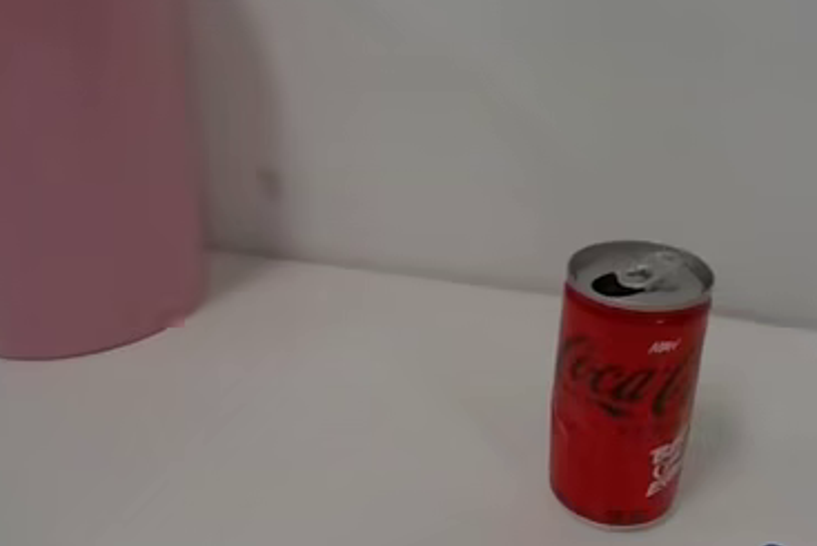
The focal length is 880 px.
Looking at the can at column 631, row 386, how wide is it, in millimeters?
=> About 51 mm, judging by the image.
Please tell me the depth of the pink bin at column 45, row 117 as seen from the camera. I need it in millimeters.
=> 398 mm or so.
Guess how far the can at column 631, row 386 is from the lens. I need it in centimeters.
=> Roughly 30.4 cm from the viewpoint.
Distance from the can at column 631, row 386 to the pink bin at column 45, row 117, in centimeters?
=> Around 28.8 cm.
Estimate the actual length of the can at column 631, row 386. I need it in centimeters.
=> I'd say 11.0 cm.
